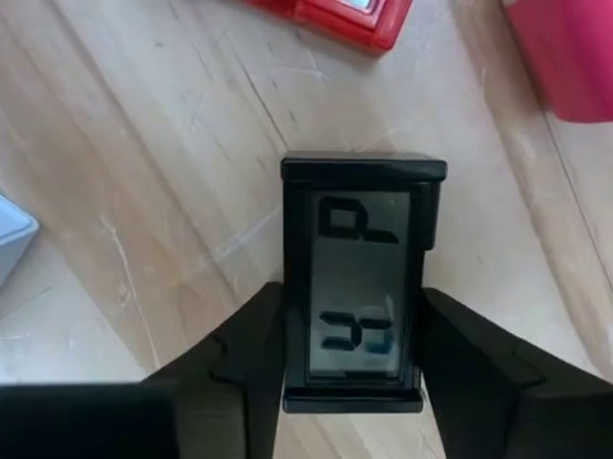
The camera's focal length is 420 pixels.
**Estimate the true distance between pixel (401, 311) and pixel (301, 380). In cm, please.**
around 2.7 centimetres

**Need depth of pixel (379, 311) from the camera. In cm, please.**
around 8.9 centimetres

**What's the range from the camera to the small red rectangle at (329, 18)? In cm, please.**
around 7.8 centimetres

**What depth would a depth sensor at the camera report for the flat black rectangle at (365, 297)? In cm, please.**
around 8.9 centimetres

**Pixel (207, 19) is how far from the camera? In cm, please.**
around 8.5 centimetres

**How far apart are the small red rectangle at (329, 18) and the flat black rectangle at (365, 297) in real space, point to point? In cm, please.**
around 5.6 centimetres

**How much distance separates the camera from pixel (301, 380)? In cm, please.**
around 9.2 centimetres

